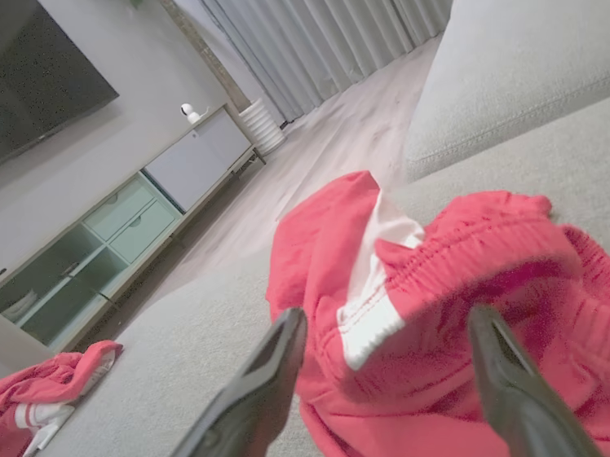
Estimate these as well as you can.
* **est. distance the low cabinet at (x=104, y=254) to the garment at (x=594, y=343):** 2.34 m
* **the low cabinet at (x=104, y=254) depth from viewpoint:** 2.18 m
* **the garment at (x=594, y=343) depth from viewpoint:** 0.10 m
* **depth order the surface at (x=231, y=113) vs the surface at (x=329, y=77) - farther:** the surface at (x=329, y=77)
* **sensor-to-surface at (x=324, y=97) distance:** 4.00 m
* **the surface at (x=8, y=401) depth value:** 0.44 m
